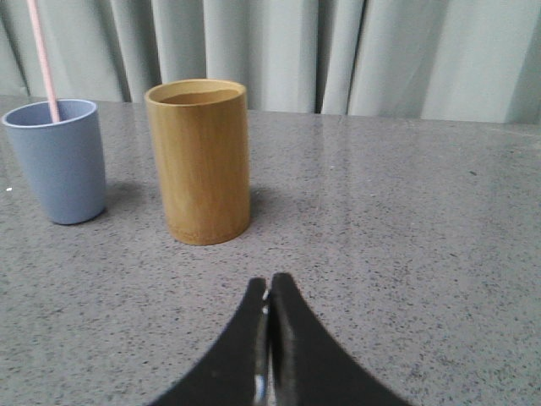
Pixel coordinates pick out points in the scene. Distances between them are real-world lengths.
Q1. The point at (328, 326) to the point at (104, 186), how far? Use a full sentence.
A1. The segment joining the point at (328, 326) and the point at (104, 186) has a length of 261 mm.

Q2. Would you say the point at (16, 217) or the point at (91, 39) is farther from the camera? Use a full sentence.
A2. In this photo, of the point at (16, 217) and the point at (91, 39), the more distant one is the point at (91, 39).

Q3. Work out which of the point at (104, 186) and the point at (17, 257) is closer to the camera. Use a full sentence.
A3. Between the point at (104, 186) and the point at (17, 257), the one that comes first in depth is the point at (17, 257).

